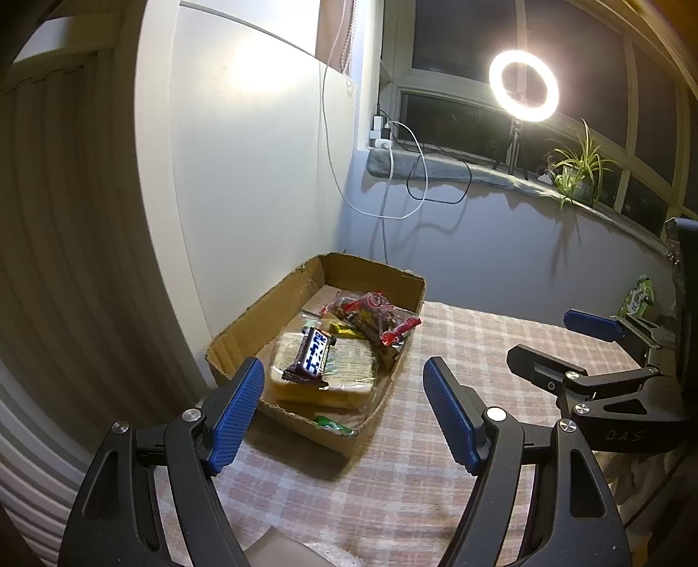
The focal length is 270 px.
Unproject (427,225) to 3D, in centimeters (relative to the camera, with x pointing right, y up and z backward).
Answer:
(24.7, 19.0, -75.7)

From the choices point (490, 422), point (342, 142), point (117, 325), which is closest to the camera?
point (490, 422)

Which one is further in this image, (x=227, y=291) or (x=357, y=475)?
(x=227, y=291)

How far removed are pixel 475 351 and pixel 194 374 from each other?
1.173ft

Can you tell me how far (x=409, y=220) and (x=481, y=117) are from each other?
0.971 m

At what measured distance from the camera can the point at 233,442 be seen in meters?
0.074

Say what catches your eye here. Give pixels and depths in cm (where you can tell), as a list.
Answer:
- green packet (639, 299)
- ring light (524, 85)
- open cardboard box (258, 314): 30.2 cm
- potted plant (576, 175)
- green wrapper (334, 425)
- pale bread pack (345, 375): 25.0 cm

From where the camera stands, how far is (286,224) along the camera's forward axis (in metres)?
0.417

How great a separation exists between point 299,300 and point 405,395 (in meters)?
0.196

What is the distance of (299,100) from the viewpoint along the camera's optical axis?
0.341 m

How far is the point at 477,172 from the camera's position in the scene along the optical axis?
625mm

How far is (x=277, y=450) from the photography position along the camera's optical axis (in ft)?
0.705

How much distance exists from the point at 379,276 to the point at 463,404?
0.326 m

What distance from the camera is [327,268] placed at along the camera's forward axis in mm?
426

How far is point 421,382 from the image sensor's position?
0.295m

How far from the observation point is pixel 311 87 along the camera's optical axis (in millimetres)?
359

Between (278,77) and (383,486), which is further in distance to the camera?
(278,77)

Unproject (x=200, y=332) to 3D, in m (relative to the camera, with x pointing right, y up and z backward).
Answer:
(-0.149, -0.044, -0.248)
